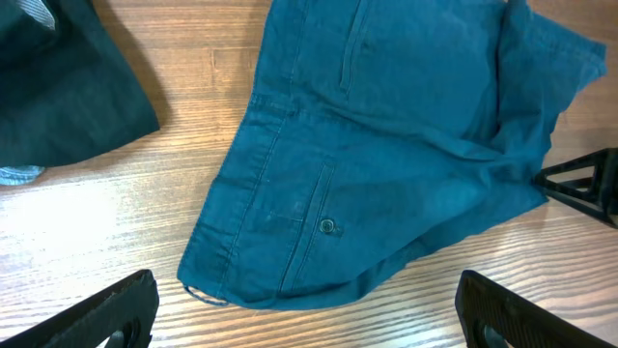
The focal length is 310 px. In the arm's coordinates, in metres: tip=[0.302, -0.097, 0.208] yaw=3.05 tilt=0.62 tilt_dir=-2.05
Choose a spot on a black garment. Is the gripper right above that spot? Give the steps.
Black garment: pixel (75, 109)
Going straight down, the gripper lands at: (249, 234)
Error right in the picture ~ -0.138 m
Error up in the picture ~ 0.098 m
Picture right, in the arm's axes = (cos(yaw), sin(yaw)) = (cos(3.05), sin(3.05)) = (-0.996, 0.091)
Picture up, in the arm's axes = (-sin(yaw), cos(yaw)) = (-0.091, -0.996)
Move = error right * picture right + error up * picture up = -0.138 * (-0.996, 0.091) + 0.098 * (-0.091, -0.996) = (0.129, -0.110) m
New position = tip + move = (0.302, -0.097) + (0.129, -0.110) = (0.431, -0.207) m
Distance to move = sqrt(0.129**2 + (-0.110)**2) = 0.170 m
Lined up (within 0.02 m)? 0.170 >= 0.02, so no
